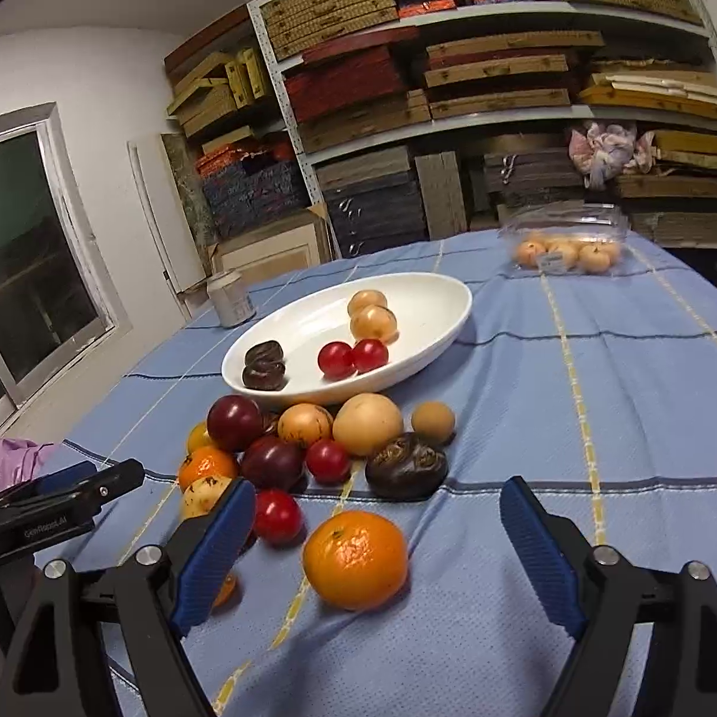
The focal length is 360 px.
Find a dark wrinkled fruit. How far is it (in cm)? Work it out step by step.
Pixel: (406, 468)
Edges: (386, 498), (425, 441)
Apparent span = √((425 - 386)² + (498 - 441)²) = 69 px
Actual span ≈ 3.9 cm
Distance from the camera = focal length · actual span / apparent span = 360 · 3.9 / 69 = 20.3 cm
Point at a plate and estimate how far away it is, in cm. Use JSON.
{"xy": [429, 306], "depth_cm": 37.9}
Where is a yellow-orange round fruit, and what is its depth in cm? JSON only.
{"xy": [357, 553], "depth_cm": 13.7}
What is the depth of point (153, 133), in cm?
117.1
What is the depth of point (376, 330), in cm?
33.2
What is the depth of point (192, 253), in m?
1.513
